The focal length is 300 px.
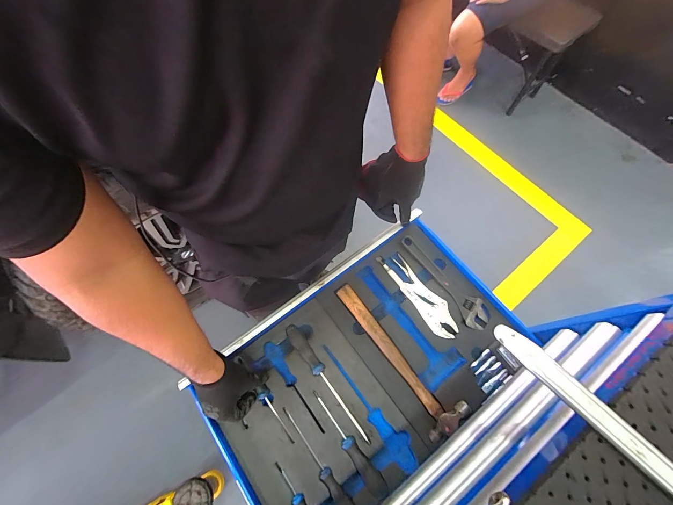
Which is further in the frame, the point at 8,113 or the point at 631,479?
the point at 631,479

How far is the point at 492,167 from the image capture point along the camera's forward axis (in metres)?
1.526

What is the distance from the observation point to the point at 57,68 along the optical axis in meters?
0.148

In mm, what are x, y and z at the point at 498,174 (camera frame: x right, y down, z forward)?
(821, -392, 1507)

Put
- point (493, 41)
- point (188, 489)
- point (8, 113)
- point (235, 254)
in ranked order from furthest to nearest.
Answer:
point (493, 41) → point (188, 489) → point (235, 254) → point (8, 113)

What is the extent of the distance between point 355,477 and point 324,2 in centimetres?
65.2

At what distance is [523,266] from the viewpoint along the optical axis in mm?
1422

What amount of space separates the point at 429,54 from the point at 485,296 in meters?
0.471

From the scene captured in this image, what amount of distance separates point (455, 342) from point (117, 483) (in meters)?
1.360

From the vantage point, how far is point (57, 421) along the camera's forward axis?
1.129 metres

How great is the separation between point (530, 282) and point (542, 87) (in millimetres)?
1118

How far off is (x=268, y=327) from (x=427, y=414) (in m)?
0.347

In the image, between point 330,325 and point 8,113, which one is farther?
point 330,325

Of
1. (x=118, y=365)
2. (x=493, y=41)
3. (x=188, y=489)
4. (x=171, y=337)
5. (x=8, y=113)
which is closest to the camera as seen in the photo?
(x=8, y=113)

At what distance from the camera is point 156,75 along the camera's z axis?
0.168 meters

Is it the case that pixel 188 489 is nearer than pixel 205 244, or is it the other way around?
pixel 205 244

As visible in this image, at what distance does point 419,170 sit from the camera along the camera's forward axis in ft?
1.796

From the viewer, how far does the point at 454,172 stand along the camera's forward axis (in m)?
1.610

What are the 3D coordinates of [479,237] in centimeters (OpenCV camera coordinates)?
(73.3, -7.6, 152.8)

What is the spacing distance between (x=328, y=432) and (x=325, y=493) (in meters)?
0.095

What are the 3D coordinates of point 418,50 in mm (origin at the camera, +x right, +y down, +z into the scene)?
(99, -244, 360)

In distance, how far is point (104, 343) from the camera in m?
1.372

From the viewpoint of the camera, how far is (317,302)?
2.073ft
